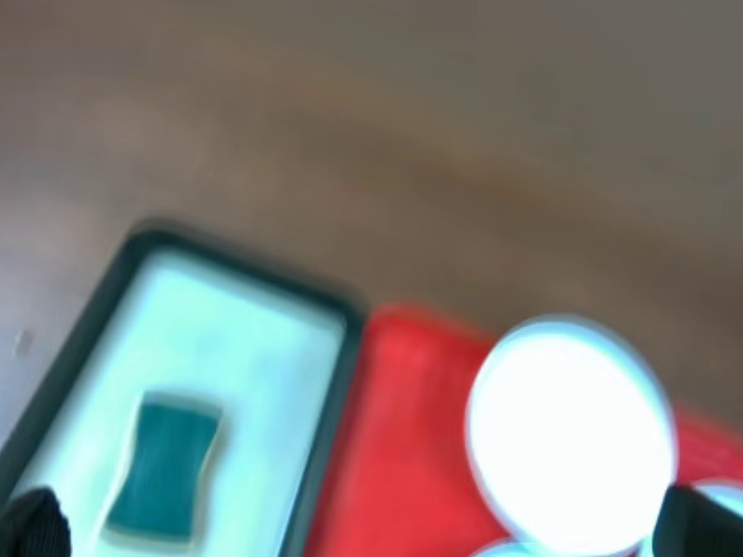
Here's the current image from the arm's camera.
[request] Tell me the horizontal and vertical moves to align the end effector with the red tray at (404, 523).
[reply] right by 3.0 centimeters, down by 25.4 centimeters
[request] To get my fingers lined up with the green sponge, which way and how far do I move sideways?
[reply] left by 13.1 centimeters
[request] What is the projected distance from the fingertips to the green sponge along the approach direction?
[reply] 20.5 centimeters
